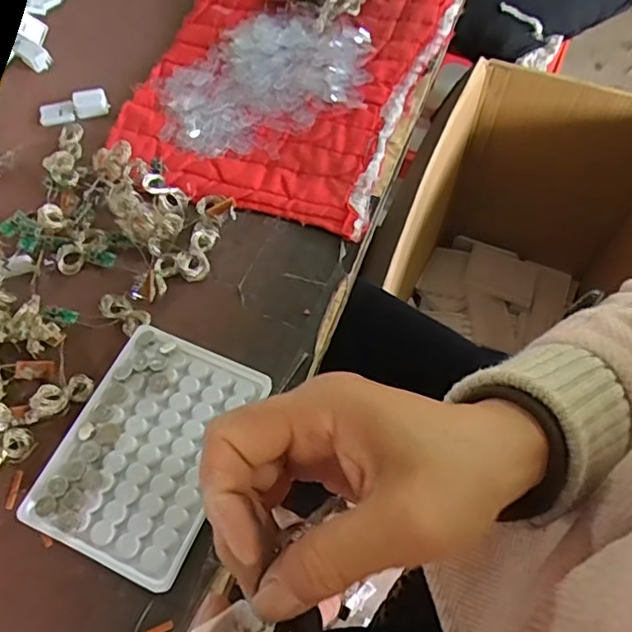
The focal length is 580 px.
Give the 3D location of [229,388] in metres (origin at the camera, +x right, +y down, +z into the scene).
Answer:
(-0.053, 0.044, 0.353)

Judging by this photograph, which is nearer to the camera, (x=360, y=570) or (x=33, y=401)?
(x=360, y=570)

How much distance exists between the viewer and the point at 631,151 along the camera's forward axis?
0.874 meters

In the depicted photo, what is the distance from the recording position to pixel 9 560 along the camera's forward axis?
0.322 meters

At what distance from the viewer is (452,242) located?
1.198 meters

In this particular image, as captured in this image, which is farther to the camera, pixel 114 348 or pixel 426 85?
pixel 426 85

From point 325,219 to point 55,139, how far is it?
23.3 cm

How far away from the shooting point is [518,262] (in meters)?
1.125

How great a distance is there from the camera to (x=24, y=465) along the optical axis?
34.4cm

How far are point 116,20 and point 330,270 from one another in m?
0.350

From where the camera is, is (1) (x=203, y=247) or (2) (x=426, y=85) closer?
(1) (x=203, y=247)

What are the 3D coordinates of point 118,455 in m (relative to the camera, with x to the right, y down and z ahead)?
(-0.114, 0.080, 0.334)

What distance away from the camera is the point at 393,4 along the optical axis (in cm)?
54.2

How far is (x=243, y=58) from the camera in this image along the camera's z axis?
0.492 metres

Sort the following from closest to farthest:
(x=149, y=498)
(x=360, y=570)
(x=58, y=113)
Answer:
(x=360, y=570) < (x=149, y=498) < (x=58, y=113)

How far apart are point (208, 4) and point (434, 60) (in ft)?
0.705

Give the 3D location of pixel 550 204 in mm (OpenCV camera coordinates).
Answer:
(423, -201, 1042)

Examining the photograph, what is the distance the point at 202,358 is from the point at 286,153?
0.187 meters

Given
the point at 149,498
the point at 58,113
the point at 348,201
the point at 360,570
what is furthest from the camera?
the point at 58,113

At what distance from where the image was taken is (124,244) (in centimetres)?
41.2

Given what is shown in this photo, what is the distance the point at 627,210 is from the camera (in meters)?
0.987

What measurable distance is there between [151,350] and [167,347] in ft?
0.033

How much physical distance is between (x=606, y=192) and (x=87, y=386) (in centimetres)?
90.8
